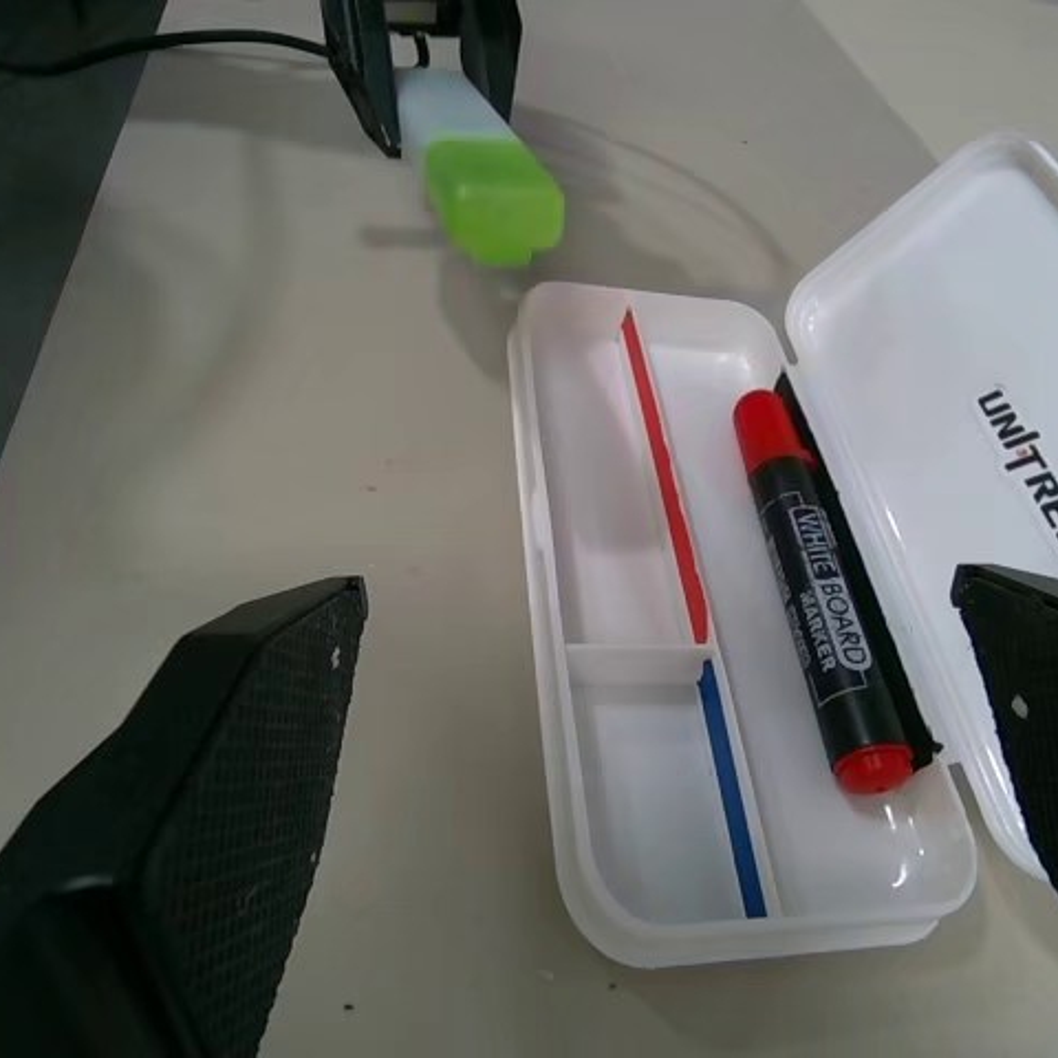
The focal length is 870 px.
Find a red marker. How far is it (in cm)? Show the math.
Location: (862, 737)
Edges: (785, 603), (846, 583)
Size in the image = √((846 - 785)² + (603 - 583)²) = 64 px
Actual size ≈ 1.6 cm
Depth = focal length · actual size / size in the image = 870 · 1.6 / 64 = 21.8 cm
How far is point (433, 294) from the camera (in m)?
0.29
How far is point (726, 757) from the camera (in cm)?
20.0
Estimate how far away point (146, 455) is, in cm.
23.5
